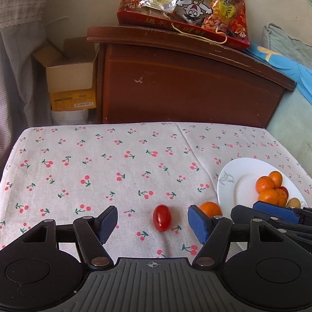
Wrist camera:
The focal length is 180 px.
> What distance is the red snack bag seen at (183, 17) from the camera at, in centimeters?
37.4
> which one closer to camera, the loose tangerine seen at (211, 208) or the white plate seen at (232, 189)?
loose tangerine
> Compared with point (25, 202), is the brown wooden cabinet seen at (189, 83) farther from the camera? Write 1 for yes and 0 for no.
1
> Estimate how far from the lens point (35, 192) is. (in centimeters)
18.0
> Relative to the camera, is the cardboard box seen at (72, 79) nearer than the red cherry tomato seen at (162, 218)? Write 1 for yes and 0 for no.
0
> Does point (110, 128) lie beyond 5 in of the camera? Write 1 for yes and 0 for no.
1
